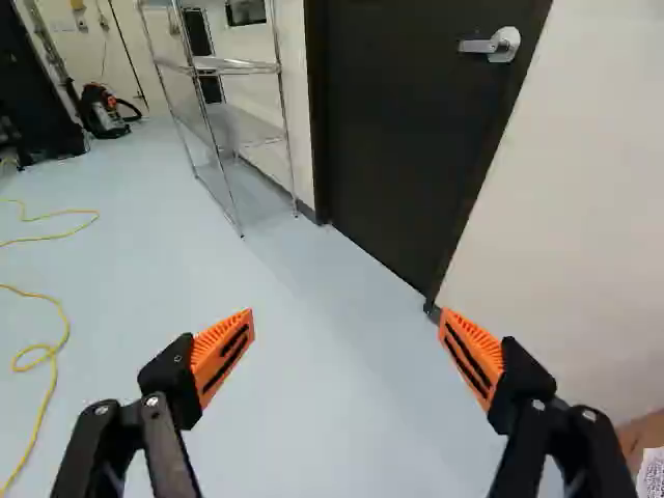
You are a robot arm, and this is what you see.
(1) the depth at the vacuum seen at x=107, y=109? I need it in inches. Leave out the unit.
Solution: 114.5
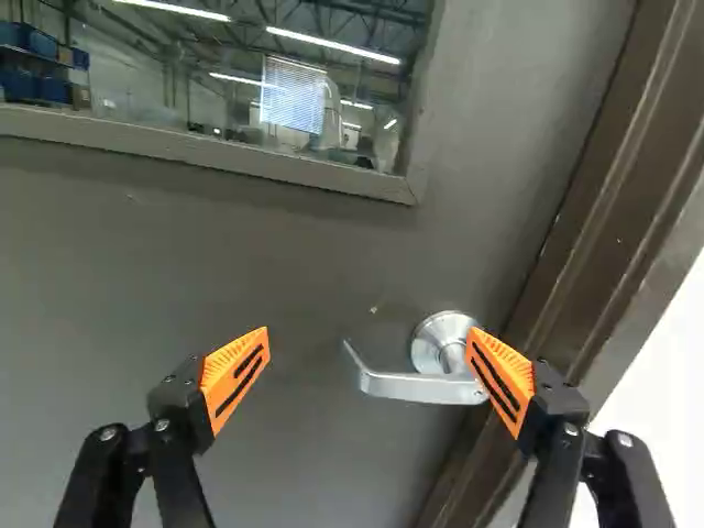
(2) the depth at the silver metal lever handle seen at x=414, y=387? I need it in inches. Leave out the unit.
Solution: 9.1
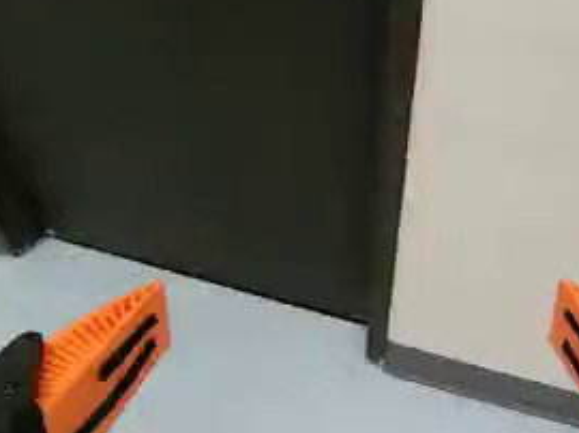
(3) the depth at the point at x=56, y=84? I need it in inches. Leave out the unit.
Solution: 38.9
